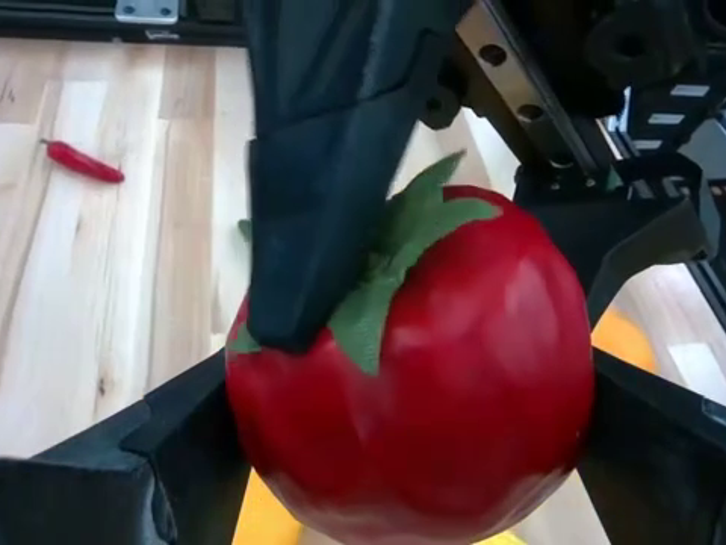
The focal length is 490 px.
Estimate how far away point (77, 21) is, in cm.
41.4
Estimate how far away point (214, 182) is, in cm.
36.0
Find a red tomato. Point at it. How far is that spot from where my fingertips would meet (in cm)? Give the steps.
Where the fingertips would meet: pixel (408, 363), depth ≈ 11.0 cm
Red tomato: pixel (413, 453), depth ≈ 6.6 cm
Ahead = object depth − fingertip depth = 6.6 − 11.0 = -4.4 cm
Right of the fingertips ≈ -0.3 cm
Down from the fingertips ≈ 0.5 cm
Distance = √(ahead² + right² + down²) = √((-4.4)² + (-0.3)² + 0.5²) = 4.4 cm
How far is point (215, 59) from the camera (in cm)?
43.5
